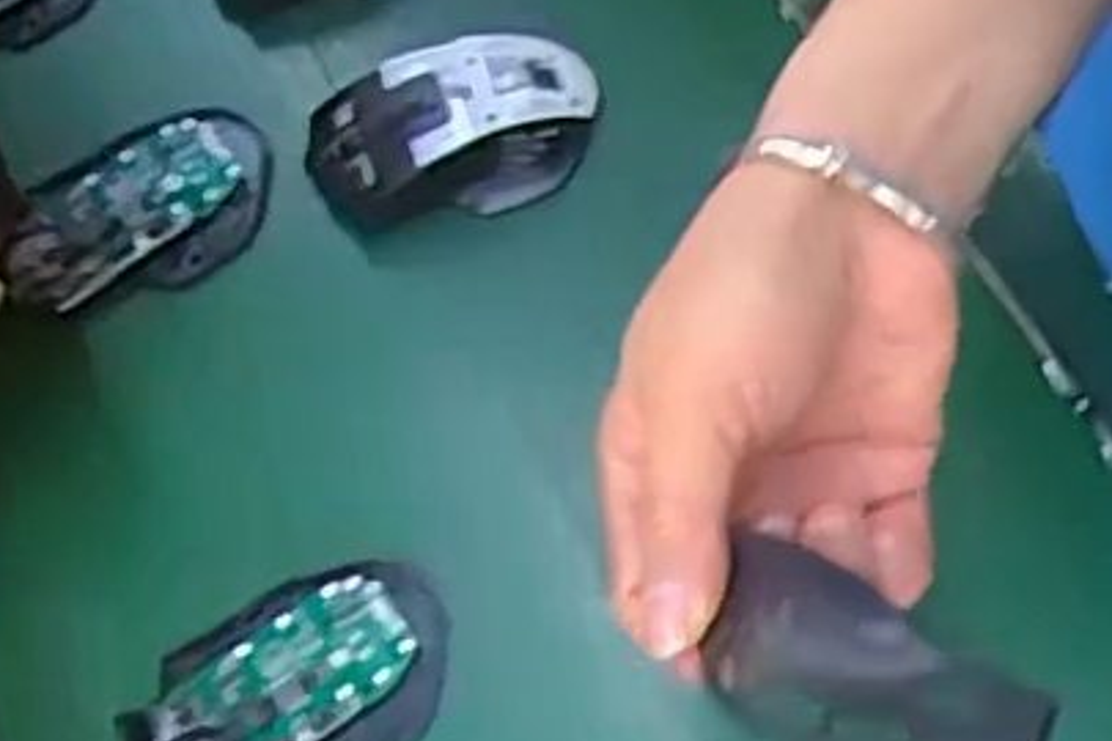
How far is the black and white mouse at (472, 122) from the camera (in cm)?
62.0
